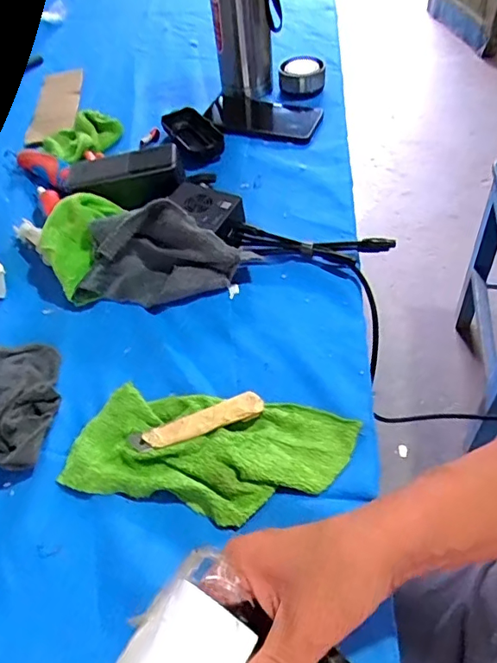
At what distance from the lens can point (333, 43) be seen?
0.84 meters

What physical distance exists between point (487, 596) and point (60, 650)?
31.0 centimetres

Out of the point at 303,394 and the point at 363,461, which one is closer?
the point at 363,461

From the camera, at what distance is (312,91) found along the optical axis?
74.8 centimetres

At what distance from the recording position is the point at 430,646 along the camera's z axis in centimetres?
39.9

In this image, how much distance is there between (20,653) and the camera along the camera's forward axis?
0.33 m

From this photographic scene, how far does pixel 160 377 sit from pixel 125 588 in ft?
0.56

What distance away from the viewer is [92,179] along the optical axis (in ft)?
1.89

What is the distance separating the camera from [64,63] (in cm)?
89.0

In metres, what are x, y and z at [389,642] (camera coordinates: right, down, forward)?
(0.088, 0.194, 0.320)

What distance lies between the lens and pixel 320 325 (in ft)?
1.57

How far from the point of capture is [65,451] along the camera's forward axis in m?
0.41

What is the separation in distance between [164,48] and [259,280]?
586 millimetres

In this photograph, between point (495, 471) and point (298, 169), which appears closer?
point (495, 471)

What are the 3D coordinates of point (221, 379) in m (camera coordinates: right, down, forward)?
(-0.024, 0.042, 0.451)

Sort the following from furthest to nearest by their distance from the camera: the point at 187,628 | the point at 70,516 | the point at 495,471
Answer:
the point at 70,516 → the point at 495,471 → the point at 187,628

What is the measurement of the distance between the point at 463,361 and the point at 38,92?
1.00 m

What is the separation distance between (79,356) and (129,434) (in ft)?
0.34

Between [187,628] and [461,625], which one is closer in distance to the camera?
[187,628]

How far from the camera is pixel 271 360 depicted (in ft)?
1.50

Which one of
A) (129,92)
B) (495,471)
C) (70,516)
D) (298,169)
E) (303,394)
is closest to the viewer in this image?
(495,471)

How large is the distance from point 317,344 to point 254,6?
47.8cm

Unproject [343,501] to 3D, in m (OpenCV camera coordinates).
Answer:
(0.069, 0.123, 0.373)
